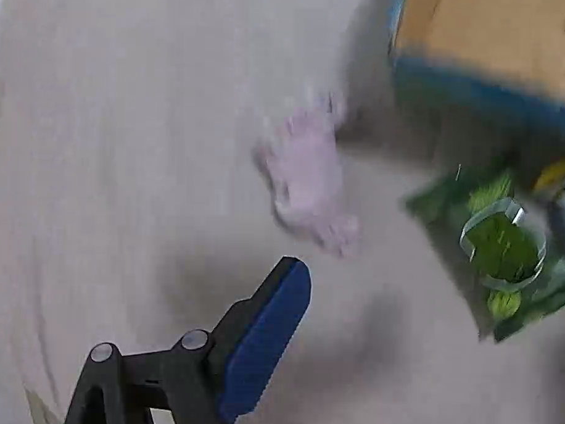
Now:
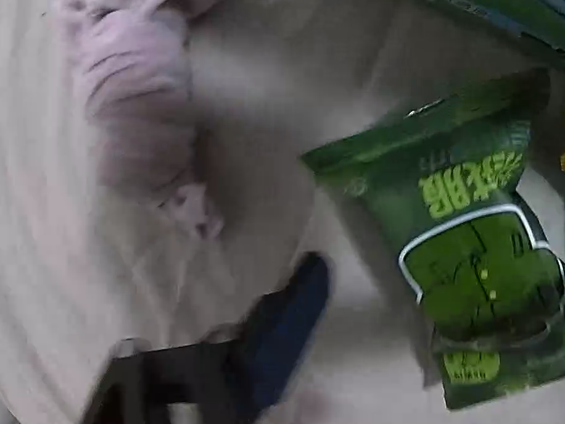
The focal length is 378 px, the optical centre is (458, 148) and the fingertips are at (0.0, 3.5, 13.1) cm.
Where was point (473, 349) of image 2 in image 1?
[505, 290]
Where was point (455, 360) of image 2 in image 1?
[495, 301]
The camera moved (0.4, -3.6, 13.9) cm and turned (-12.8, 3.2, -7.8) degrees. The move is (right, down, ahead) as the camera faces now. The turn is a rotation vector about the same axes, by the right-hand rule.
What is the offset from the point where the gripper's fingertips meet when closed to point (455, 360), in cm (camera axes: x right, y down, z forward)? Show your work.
Same point in image 1: (495, 301)
Lens distortion: too large to triangulate
Depth by eye ≈ 11.7 cm
Right of the camera ≈ -0.1 cm
Down from the camera ≈ 7.4 cm
Offset = (right, down, depth) - fingertips = (-0.1, 7.4, 11.7) - (0.0, 3.5, 13.1) = (-0.1, 3.9, -1.4) cm
Between the fingers? no
